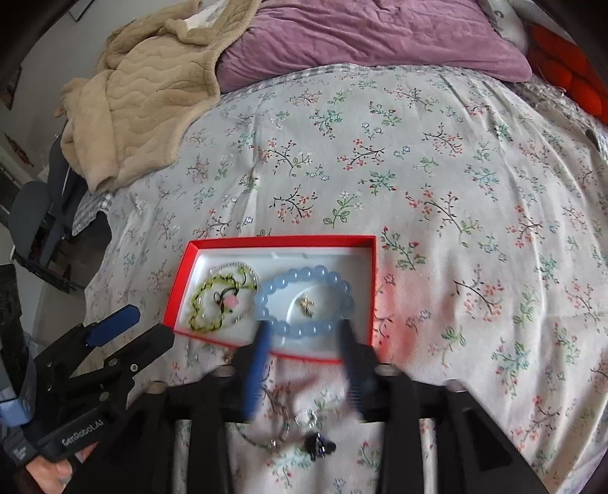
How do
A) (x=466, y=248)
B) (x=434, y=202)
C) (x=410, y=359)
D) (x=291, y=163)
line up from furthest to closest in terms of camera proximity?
1. (x=291, y=163)
2. (x=434, y=202)
3. (x=466, y=248)
4. (x=410, y=359)

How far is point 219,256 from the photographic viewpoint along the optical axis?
220 millimetres

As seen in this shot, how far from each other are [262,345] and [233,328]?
99 mm

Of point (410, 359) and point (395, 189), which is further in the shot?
point (395, 189)

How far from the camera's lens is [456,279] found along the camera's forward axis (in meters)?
0.180

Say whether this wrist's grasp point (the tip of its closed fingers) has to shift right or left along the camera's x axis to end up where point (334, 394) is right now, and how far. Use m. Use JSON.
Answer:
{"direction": "right", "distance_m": 0.023}

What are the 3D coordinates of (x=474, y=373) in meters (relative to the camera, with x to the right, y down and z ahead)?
(0.139, 0.087, 0.141)

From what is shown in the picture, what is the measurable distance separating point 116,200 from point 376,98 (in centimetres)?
68.9

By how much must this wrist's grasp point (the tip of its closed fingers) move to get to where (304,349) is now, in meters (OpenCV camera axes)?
(-0.002, 0.023, 0.033)

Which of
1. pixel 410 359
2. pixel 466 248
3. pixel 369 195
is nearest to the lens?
pixel 410 359

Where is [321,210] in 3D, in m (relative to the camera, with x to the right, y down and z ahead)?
(0.018, -0.062, 0.250)

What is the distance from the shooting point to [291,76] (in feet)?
1.163

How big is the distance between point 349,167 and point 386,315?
0.180 m

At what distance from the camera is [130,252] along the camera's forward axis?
1.227 feet

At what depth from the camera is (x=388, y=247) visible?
216 millimetres

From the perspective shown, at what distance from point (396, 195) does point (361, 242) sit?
96 mm

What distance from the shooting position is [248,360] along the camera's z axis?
0.086m

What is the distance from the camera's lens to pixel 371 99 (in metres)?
0.264

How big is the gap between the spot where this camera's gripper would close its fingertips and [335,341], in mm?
41

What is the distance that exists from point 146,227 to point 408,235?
0.456 meters

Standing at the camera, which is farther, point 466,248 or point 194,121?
point 194,121

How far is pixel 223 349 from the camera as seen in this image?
22.2cm

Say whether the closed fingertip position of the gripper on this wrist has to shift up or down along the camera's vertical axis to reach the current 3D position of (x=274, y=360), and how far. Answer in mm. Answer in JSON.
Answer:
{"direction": "down", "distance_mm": 49}

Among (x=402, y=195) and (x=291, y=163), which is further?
(x=291, y=163)

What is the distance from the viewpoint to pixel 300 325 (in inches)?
6.72

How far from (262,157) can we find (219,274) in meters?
0.186

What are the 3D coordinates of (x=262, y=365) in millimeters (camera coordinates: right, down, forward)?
(-17, 39, 87)
